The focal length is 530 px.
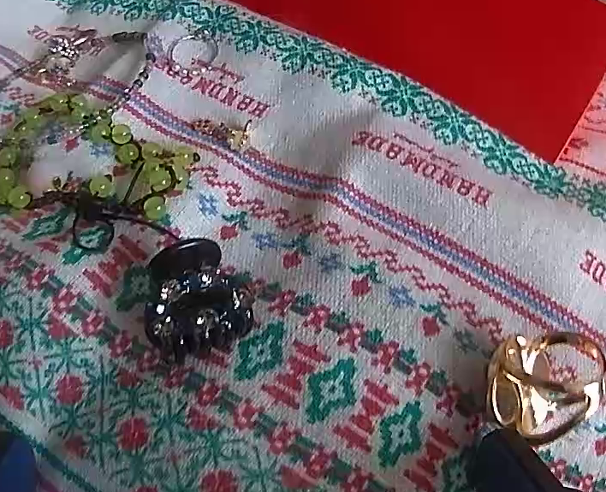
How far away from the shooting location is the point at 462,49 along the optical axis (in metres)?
0.143

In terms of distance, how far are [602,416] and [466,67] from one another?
10.4 centimetres

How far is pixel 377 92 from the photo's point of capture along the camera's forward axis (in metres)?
0.159

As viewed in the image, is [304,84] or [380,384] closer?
[380,384]

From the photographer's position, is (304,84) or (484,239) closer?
(484,239)

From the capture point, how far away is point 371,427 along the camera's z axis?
0.104m

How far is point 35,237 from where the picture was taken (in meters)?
0.121

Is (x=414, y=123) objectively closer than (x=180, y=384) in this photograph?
No

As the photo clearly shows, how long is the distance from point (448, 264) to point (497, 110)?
0.056m

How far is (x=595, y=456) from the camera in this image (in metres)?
0.106

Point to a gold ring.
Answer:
[547,383]

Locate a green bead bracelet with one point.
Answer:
[83, 161]

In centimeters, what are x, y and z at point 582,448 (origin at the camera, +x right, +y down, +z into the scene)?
(6.8, 4.7, 10.7)

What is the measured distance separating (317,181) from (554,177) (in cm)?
7.4

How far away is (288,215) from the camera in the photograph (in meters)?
0.136

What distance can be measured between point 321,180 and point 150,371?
67 mm

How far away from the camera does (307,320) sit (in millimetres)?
119

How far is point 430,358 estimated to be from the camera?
0.380 feet

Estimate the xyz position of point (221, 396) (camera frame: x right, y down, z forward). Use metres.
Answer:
(-0.017, 0.031, 0.105)
